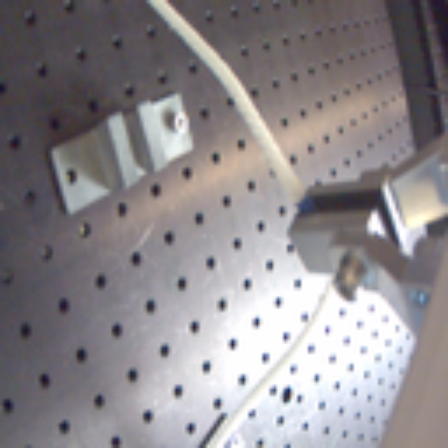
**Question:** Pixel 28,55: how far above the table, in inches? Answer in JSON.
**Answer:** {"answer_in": 0.0}

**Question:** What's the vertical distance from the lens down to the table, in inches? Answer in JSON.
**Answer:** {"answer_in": 8.2}

